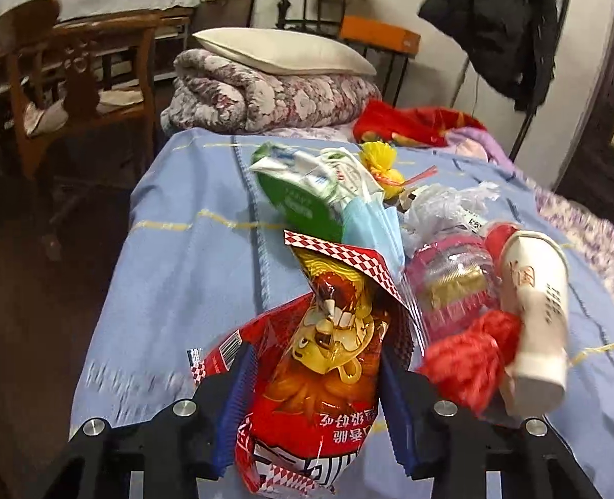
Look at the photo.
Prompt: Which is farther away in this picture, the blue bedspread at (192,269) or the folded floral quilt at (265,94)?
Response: folded floral quilt

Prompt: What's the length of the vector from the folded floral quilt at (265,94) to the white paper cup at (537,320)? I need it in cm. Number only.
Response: 87.2

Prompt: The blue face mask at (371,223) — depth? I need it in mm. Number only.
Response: 196

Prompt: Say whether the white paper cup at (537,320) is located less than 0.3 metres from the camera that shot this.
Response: Yes

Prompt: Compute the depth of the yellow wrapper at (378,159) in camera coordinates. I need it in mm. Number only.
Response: 270

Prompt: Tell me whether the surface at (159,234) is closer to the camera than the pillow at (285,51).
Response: Yes

